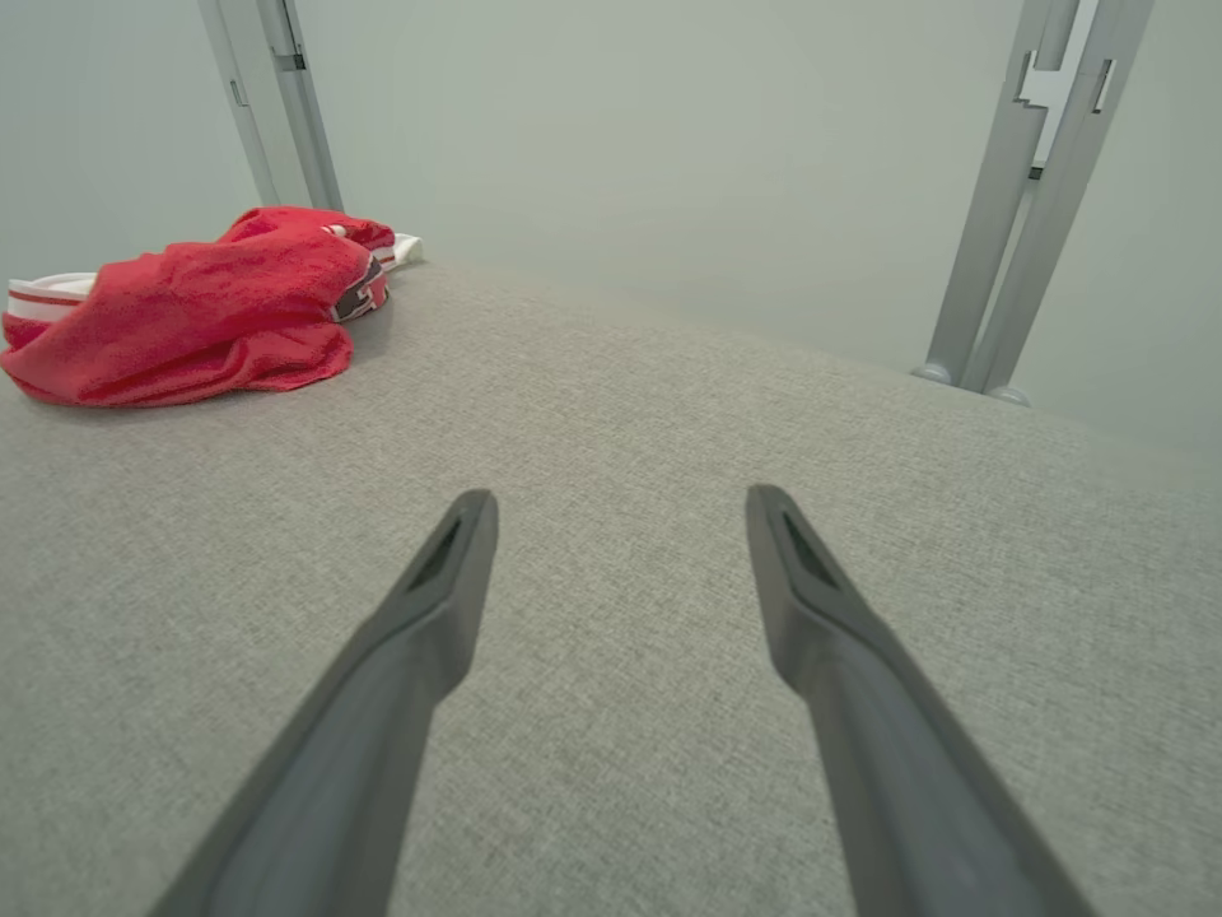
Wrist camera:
(1) gripper aperture needed for the garment?
Solution: The garment: about 75 mm.
